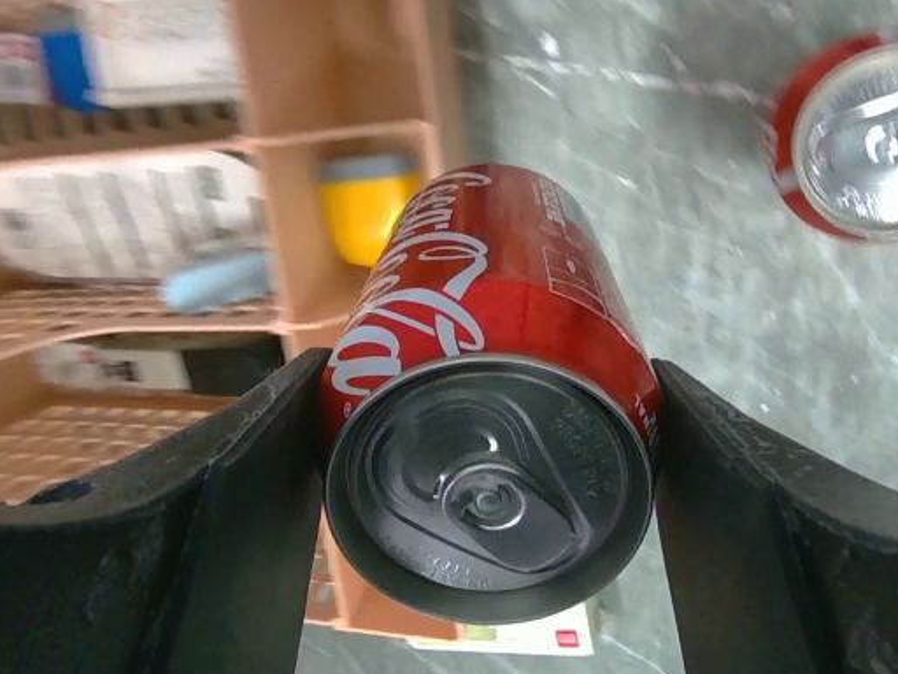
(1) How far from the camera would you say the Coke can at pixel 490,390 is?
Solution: 108 millimeters.
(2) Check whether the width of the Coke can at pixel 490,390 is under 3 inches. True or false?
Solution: True.
